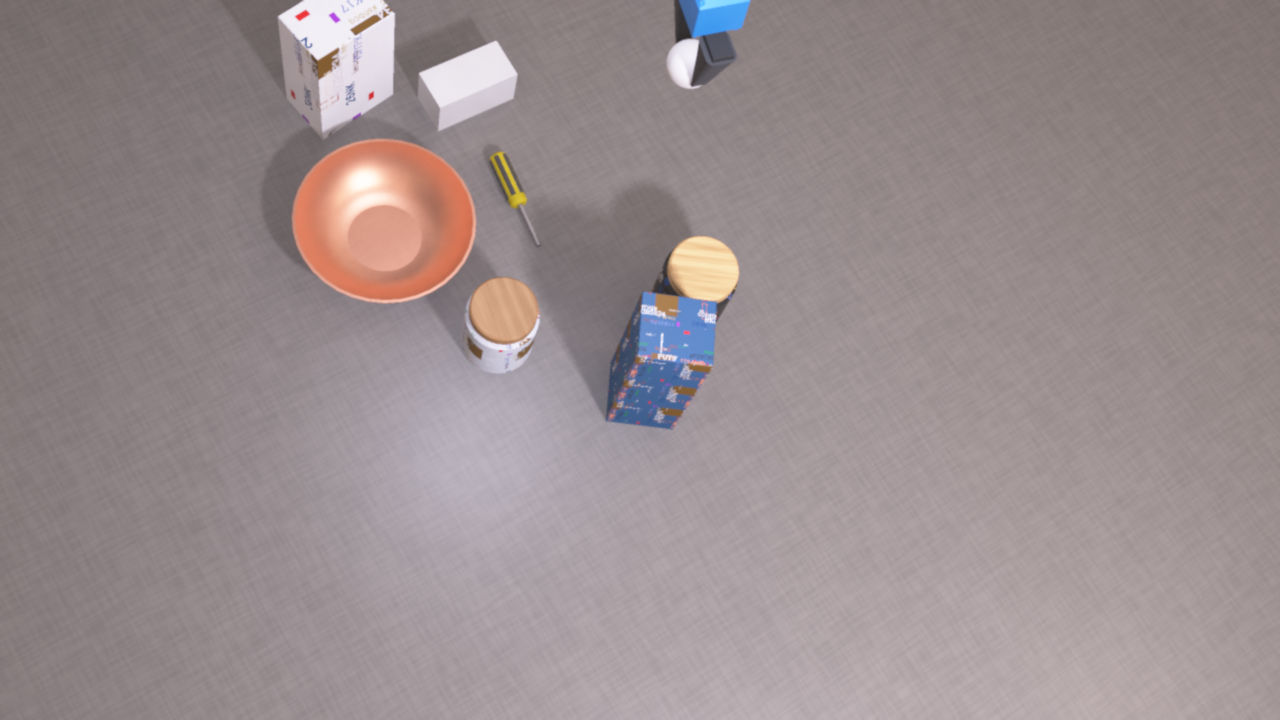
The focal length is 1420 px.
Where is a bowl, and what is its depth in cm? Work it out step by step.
Pixel: (384, 220)
Endpoints: (292, 221), (475, 221)
Size in the image = 475 - 292 = 183 px
Actual size ~ 18.9 cm
Distance = focal length * actual size / size in the image = 1420 * 18.9 / 183 = 146.7 cm
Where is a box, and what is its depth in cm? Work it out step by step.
Pixel: (337, 59)
Endpoints: (284, 69), (392, 69)
Size in the image = 392 - 284 = 108 px
Actual size ~ 11.3 cm
Distance = focal length * actual size / size in the image = 1420 * 11.3 / 108 = 148.6 cm
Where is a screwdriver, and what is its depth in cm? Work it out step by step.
Pixel: (512, 189)
Endpoints: (496, 153), (538, 246)
Size in the image = sqrt((538 - 496)**2 + (246 - 153)**2) = 102 px
Actual size ~ 11.4 cm
Distance = focal length * actual size / size in the image = 1420 * 11.4 / 102 = 158.7 cm
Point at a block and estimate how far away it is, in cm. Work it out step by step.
Pixel: (467, 85)
Endpoints: (422, 105), (511, 66)
Size in the image = sqrt((511 - 422)**2 + (105 - 66)**2) = 97 px
Actual size ~ 10.6 cm
Distance = focal length * actual size / size in the image = 1420 * 10.6 / 97 = 155.2 cm
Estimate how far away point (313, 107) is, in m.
1.499
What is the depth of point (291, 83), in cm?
150.7
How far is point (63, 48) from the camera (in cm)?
152.9
